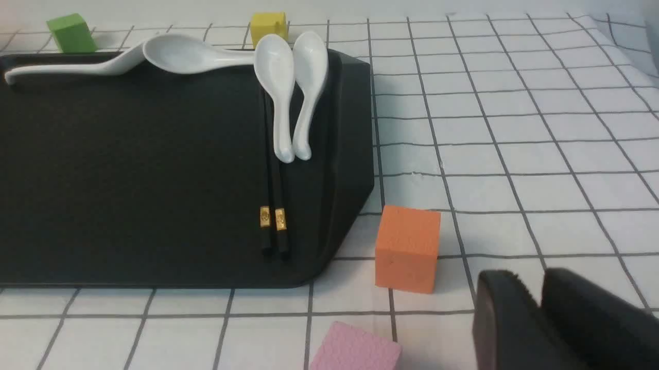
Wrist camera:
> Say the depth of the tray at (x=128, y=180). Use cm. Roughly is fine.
37 cm
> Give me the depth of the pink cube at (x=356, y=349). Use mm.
219 mm
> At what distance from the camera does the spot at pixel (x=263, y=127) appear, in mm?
411 mm
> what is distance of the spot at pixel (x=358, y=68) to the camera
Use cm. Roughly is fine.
43 cm
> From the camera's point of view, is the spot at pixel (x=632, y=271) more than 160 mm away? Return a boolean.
true
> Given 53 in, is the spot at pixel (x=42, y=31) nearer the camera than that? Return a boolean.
true
